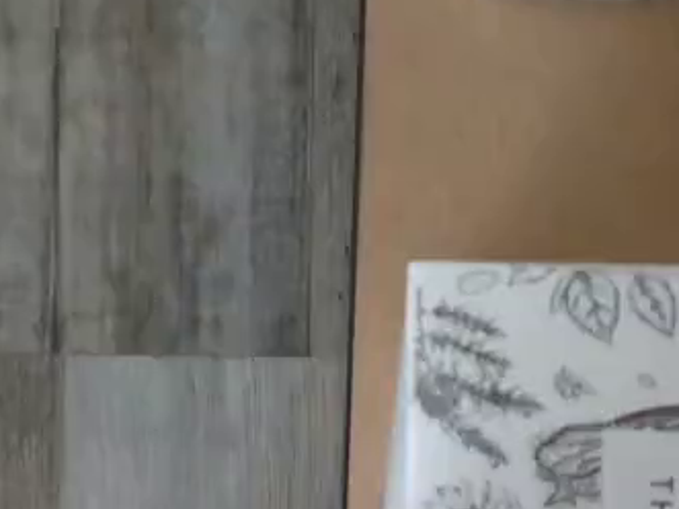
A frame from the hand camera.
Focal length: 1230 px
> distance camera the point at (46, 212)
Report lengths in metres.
The point at (46, 212) sits about 0.423 m away.
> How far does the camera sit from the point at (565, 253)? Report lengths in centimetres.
34.1 cm, roughly.
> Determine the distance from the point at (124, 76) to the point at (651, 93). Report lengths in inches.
About 7.1 in.
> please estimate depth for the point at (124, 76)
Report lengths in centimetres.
Depth: 42.9 cm.
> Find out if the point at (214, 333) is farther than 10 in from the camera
yes
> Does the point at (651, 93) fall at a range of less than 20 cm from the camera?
no
